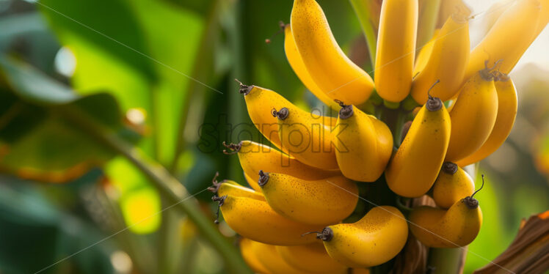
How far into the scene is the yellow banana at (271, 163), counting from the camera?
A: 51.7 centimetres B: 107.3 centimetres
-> A: 51.7 centimetres
